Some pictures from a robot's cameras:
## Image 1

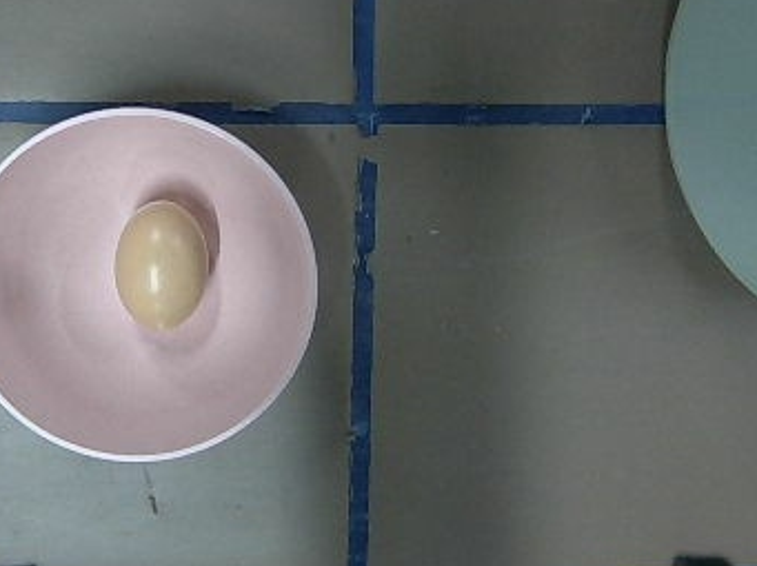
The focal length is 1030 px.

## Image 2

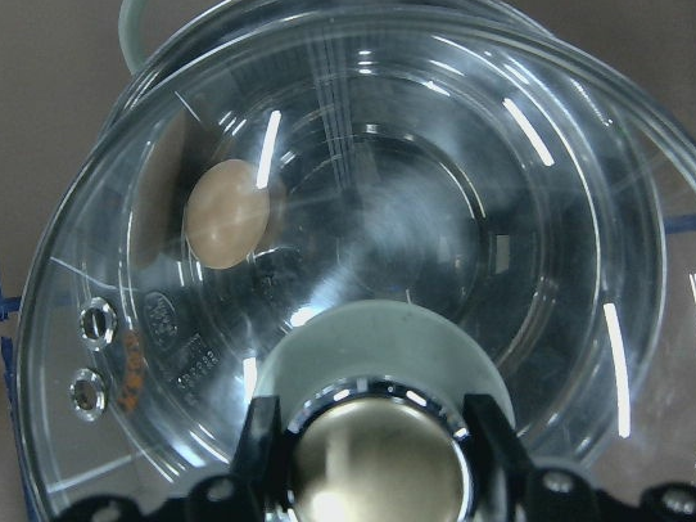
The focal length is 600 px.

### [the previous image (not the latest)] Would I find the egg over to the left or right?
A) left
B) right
A

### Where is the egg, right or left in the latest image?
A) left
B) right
A

